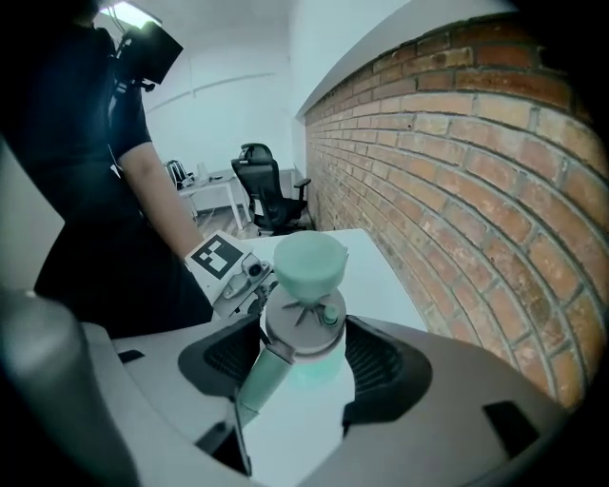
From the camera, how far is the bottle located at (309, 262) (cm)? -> Close to 6.7 cm.
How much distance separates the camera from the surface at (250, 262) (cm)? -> The depth is 19.2 cm.
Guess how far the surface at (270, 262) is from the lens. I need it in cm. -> It's 52.2 cm away.
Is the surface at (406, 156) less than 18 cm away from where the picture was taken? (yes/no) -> No
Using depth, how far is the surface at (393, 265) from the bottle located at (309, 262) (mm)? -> ~514 mm
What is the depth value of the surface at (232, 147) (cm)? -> 183.8 cm, roughly.
